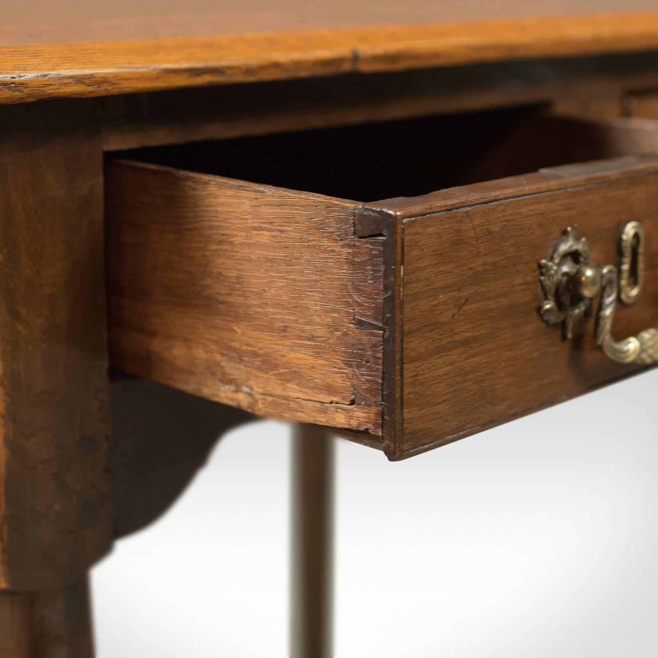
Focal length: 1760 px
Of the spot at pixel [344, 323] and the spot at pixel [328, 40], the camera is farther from the spot at pixel [328, 40].
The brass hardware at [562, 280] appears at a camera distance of 677 mm.
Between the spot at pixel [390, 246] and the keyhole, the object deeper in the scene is the keyhole.
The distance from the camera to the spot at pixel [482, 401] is 656 mm.
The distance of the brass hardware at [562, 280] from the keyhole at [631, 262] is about 56 mm.
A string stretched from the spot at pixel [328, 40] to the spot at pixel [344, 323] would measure 155 mm.
